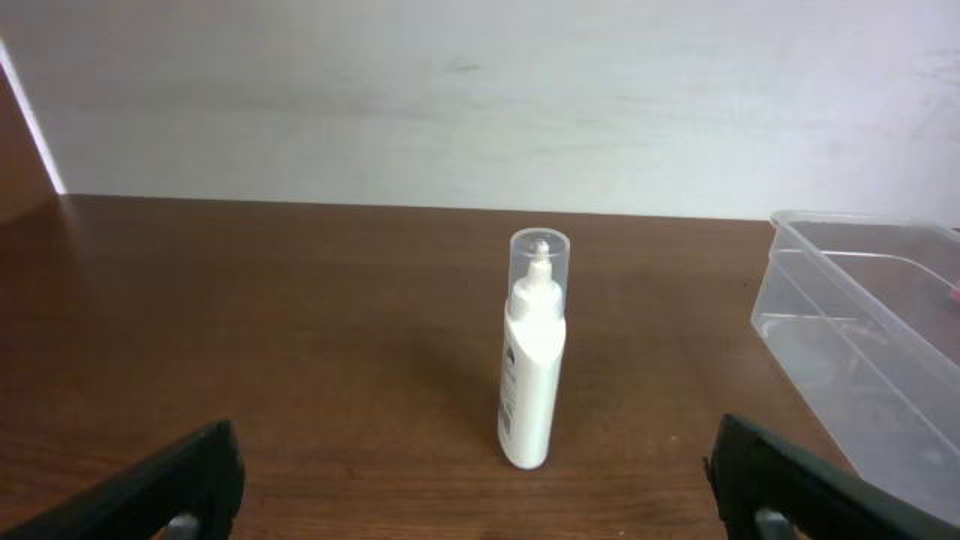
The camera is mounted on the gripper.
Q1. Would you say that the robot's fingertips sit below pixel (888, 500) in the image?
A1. no

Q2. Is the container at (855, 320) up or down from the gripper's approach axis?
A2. down

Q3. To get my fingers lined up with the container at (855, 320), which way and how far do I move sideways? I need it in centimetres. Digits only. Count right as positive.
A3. +22.5

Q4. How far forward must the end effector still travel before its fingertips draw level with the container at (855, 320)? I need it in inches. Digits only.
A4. 7.0

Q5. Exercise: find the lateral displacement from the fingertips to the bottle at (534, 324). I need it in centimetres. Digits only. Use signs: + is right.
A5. +2.7

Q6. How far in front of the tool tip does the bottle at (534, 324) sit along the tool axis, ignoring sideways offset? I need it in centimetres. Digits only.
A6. 13.8

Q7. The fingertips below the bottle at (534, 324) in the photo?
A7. yes

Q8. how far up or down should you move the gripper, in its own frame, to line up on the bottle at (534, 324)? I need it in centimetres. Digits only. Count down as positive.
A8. +6.0

